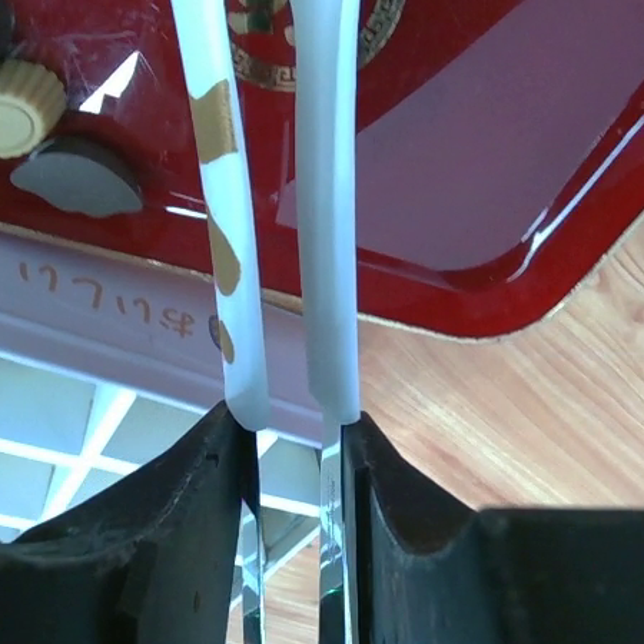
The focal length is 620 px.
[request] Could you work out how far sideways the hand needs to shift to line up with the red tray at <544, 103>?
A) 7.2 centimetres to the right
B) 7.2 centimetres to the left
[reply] A
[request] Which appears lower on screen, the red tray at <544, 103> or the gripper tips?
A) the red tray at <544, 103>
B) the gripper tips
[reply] B
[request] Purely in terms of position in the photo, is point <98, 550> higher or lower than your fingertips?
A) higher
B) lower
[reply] B
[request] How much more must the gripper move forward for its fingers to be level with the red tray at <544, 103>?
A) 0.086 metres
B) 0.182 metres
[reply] A
